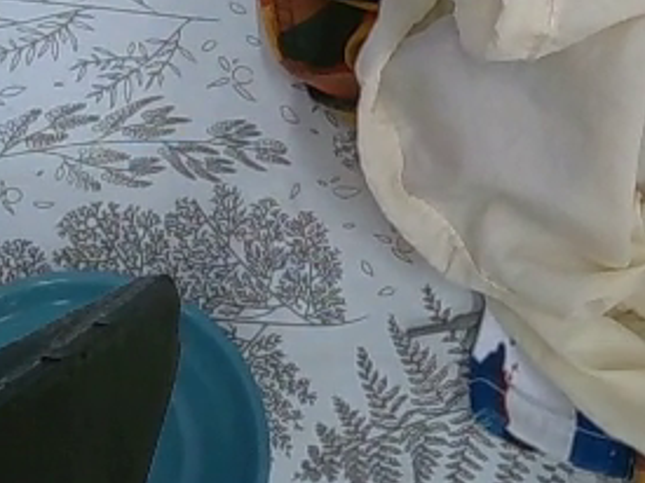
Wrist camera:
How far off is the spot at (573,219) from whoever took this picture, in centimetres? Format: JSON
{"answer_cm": 29.3}

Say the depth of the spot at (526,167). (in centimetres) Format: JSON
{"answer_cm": 29.3}

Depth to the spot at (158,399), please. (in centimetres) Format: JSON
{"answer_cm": 14.6}

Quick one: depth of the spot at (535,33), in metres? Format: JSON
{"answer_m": 0.251}

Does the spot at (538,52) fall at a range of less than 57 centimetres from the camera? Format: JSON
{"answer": true}

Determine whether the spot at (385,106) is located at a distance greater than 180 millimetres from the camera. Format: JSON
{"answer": true}

